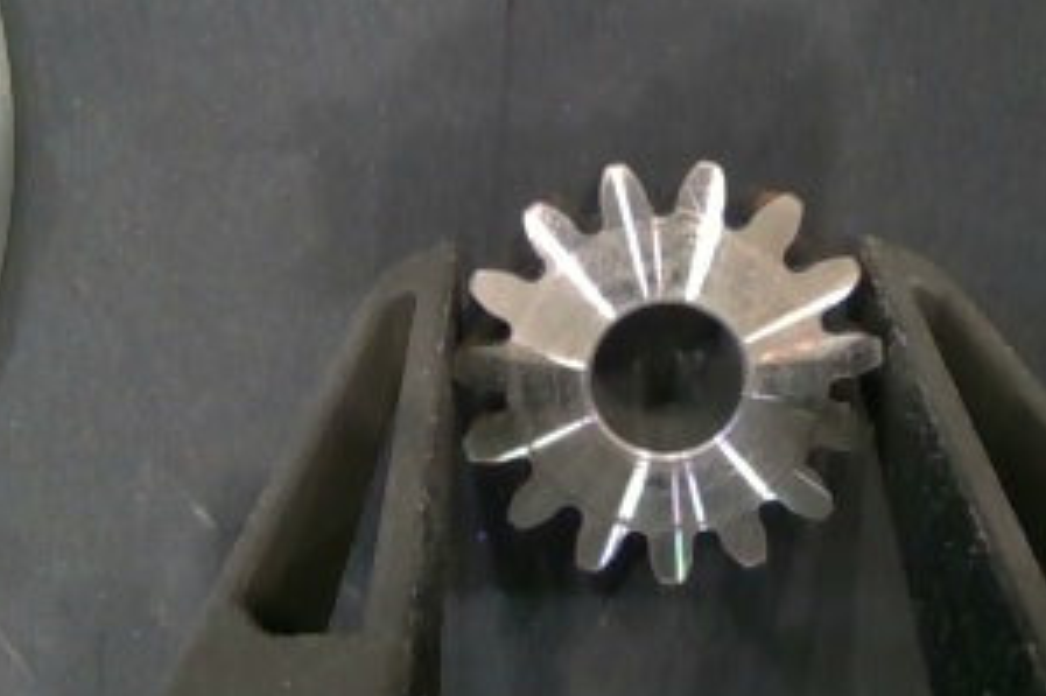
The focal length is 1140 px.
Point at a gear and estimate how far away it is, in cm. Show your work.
Location: (669, 361)
Opposite edges: (636, 538), (704, 163)
Span in the image = √((704 - 636)² + (538 - 163)²) = 381 px
True span ≈ 3.9 cm
Distance from the camera = focal length · true span / span in the image = 1140 · 3.9 / 381 = 11.7 cm
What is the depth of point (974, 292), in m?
0.132
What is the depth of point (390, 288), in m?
0.116
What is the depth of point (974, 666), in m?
0.086
